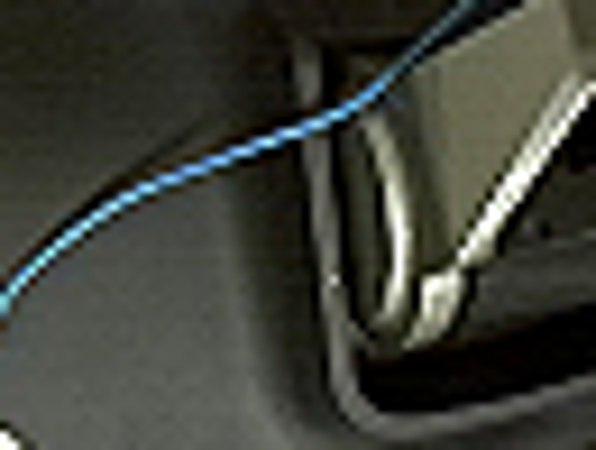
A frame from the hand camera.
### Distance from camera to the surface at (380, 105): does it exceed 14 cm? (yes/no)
yes

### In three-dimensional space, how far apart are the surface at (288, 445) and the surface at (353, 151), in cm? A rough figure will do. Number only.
14

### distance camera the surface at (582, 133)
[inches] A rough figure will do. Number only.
10

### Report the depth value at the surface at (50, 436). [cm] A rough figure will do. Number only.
37

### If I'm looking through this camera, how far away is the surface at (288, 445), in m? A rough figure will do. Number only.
0.39

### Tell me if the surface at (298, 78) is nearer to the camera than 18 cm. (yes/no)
no

